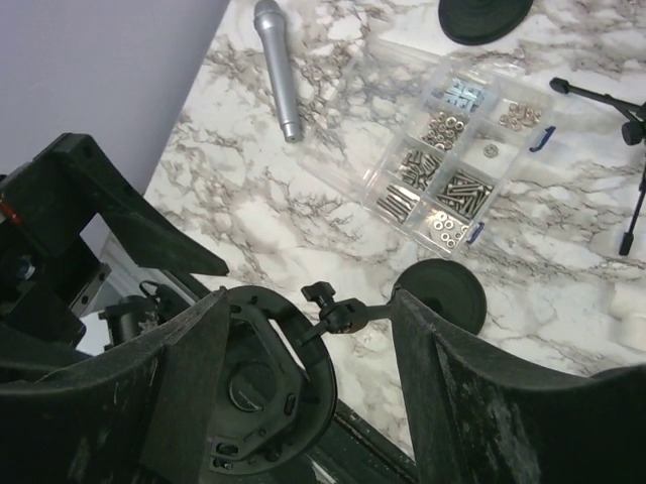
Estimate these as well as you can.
In camera coordinates, point (x=95, y=448) has a depth of 2.5 inches.
Point (x=210, y=399) has a depth from the camera of 4.9 inches.
Ranking point (x=339, y=421) and point (x=237, y=67) by depth, the farther comes out as point (x=237, y=67).
The picture puts point (x=565, y=135) at a depth of 16.7 inches.
Point (x=357, y=265) is at a depth of 20.7 inches.
The camera sees point (x=332, y=120) at a depth of 22.5 inches.
